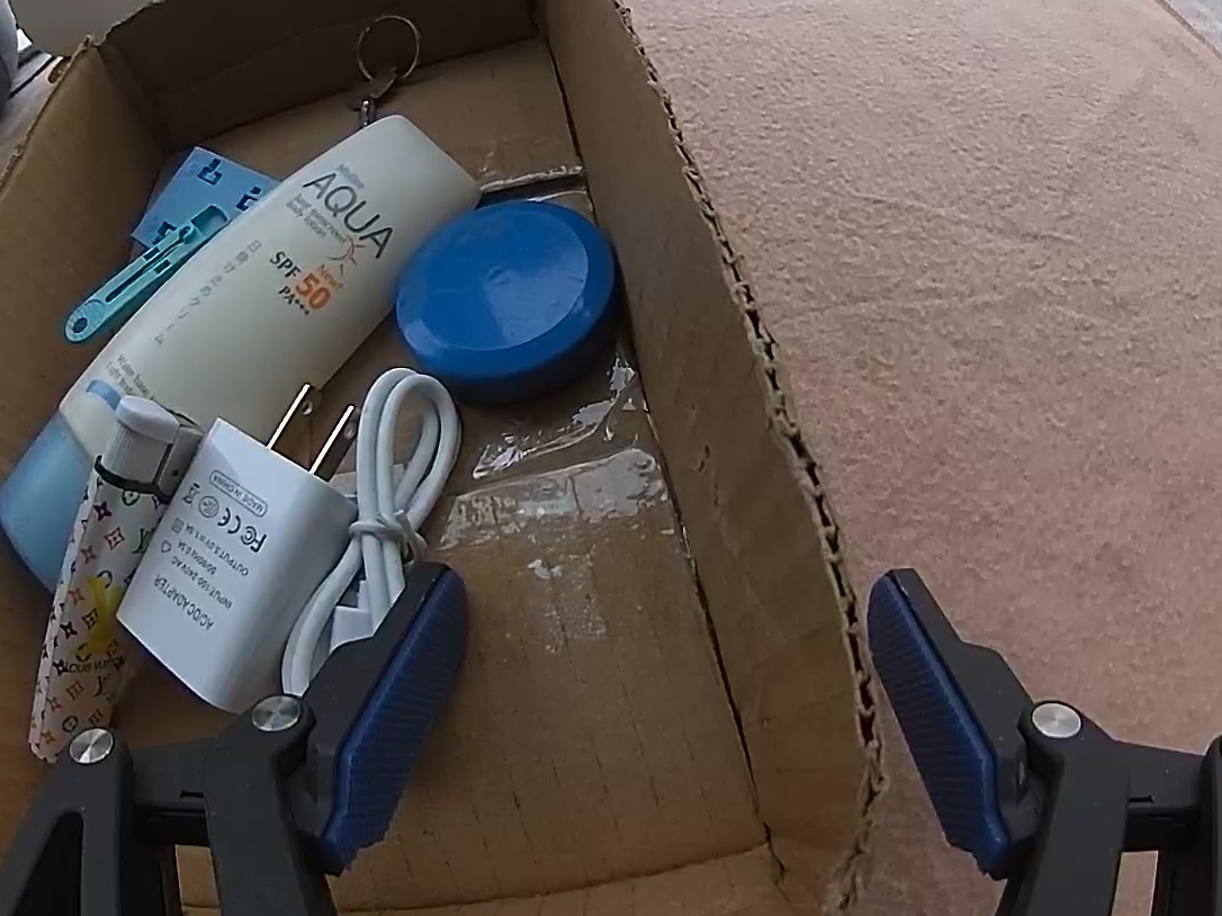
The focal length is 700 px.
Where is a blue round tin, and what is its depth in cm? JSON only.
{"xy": [505, 302], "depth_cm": 14.1}
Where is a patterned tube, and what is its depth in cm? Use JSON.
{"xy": [89, 628], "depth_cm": 9.5}
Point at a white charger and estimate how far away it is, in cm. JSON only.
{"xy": [235, 549], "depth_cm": 10.1}
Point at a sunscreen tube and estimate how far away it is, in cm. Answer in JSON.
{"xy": [291, 302], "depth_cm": 13.3}
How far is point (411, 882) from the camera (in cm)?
9.6
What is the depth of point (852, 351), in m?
0.15
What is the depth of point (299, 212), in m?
0.14
